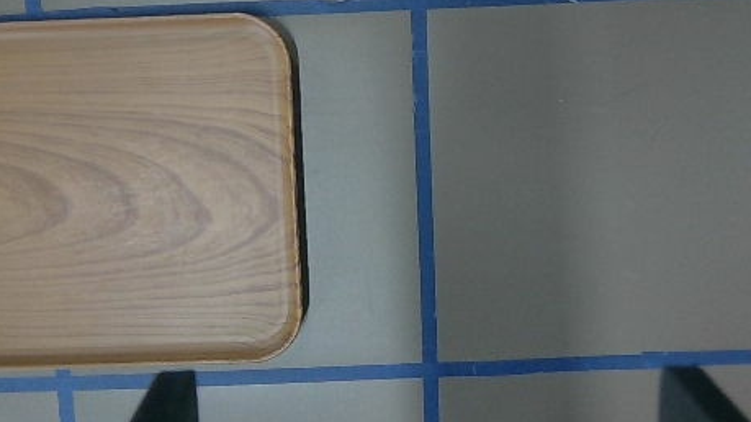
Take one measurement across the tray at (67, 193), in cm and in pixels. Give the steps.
Actual span ≈ 22.5 cm
Edge pixels: (60, 22), (70, 363)
Span in pixels = √((70 − 60)² + (363 − 22)²) = 341 px
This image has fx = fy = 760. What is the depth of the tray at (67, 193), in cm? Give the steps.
Depth = focal length × actual span ÷ span in pixels = 760 × 22.5 ÷ 341 = 50.1 cm
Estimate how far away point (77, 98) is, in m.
0.485
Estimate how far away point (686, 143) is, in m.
0.485
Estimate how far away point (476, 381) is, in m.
0.501
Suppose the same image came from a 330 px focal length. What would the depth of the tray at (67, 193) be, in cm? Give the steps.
Depth = focal length × actual span ÷ span in pixels = 330 × 22.5 ÷ 341 = 21.8 cm
